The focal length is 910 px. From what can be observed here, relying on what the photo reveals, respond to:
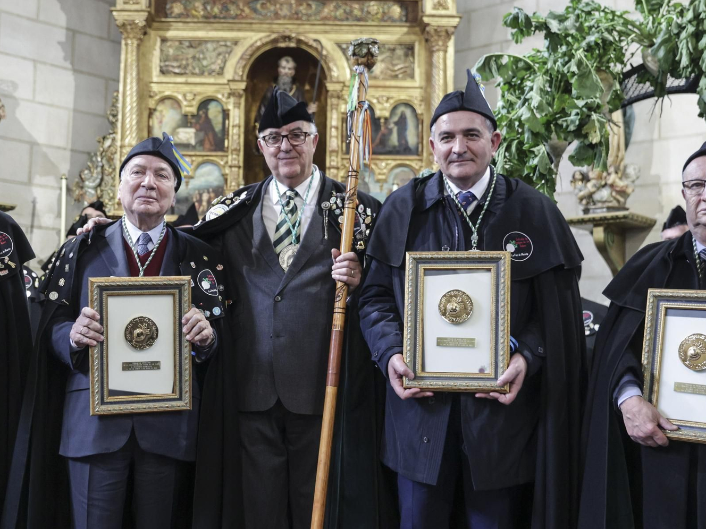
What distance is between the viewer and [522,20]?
13.8ft

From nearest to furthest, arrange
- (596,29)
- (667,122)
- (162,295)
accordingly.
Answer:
(162,295) → (596,29) → (667,122)

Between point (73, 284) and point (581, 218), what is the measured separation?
5.58 m

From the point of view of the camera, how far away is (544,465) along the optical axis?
3.00 meters

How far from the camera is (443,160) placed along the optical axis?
10.4ft

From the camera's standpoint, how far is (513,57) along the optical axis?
4.32 meters

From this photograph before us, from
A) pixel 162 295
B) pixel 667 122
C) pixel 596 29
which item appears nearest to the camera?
pixel 162 295

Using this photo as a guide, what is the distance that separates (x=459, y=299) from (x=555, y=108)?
4.86 feet

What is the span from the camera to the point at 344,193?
11.7 feet

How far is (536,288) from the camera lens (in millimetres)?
3111

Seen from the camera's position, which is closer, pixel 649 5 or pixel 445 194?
pixel 445 194

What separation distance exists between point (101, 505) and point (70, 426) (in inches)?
11.5

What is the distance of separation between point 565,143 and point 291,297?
155 centimetres

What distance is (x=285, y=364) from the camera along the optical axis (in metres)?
3.29

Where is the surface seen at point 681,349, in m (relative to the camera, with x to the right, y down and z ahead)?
(1.03, 0.27, 2.89)

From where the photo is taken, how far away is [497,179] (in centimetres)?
328

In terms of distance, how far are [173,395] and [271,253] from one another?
0.67m

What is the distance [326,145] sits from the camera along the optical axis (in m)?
8.94

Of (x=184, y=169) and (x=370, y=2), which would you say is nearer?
(x=184, y=169)

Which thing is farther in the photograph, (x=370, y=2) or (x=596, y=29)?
(x=370, y=2)

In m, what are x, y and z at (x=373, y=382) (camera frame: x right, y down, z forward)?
(0.08, 0.44, 3.44)

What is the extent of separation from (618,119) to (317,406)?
647 cm

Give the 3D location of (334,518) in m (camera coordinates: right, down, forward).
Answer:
(-0.07, 0.94, 3.36)
